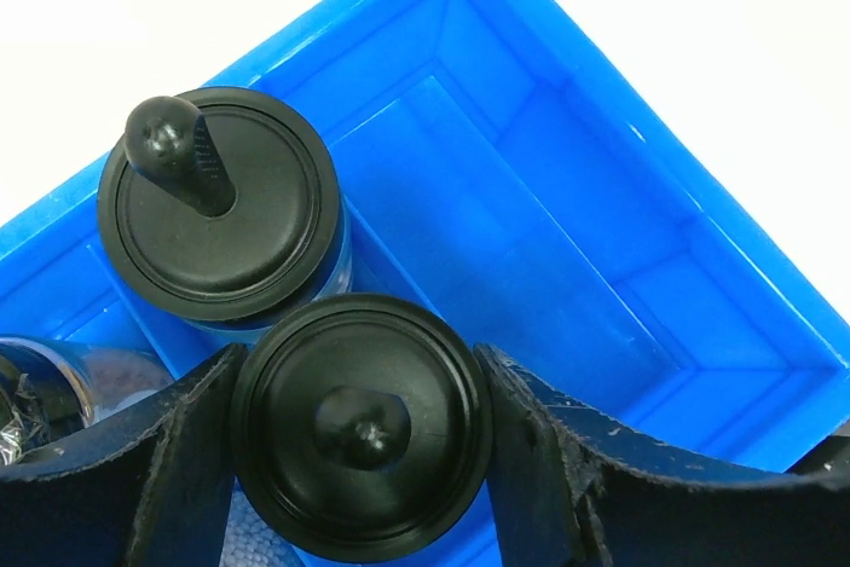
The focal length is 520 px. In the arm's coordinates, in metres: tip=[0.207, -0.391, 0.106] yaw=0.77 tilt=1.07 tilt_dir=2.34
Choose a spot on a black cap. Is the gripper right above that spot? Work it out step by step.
Black cap: at (360, 404)
Spot straight below the gripper: (360, 358)
Error right in the image ≈ 0.001 m
Error up in the image ≈ -0.012 m
Image right, in the arm's axes = (cos(yaw), sin(yaw)) = (cos(0.77), sin(0.77)) = (0.718, 0.696)
Image up, in the arm's axes = (-sin(yaw), cos(yaw)) = (-0.696, 0.718)
Move = error right × image right + error up × image up = 0.001 × (0.718, 0.696) + (-0.012) × (-0.696, 0.718) = (0.009, -0.008) m
Target = tip + move = (0.207, -0.391) + (0.009, -0.008) = (0.216, -0.399) m
Length of the move = √(0.009² + (-0.008)²) = 0.012 m
Lined up (within 0.02 m)? 0.012 < 0.02, so yes
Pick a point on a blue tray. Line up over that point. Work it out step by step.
Blue tray: at (545, 223)
Spot straight below the gripper: (360, 358)
Error right in the image ≈ 0.086 m
Error up in the image ≈ 0.069 m
Image right, in the arm's axes = (cos(yaw), sin(yaw)) = (cos(0.77), sin(0.77)) = (0.718, 0.696)
Image up, in the arm's axes = (-sin(yaw), cos(yaw)) = (-0.696, 0.718)
Move = error right × image right + error up × image up = 0.086 × (0.718, 0.696) + 0.069 × (-0.696, 0.718) = (0.014, 0.109) m
Target = tip + move = (0.207, -0.391) + (0.014, 0.109) = (0.221, -0.282) m
Length of the move = √(0.014² + 0.109²) = 0.110 m
Lined up before moving (within 0.02 m)? 0.110 ≥ 0.02, so no
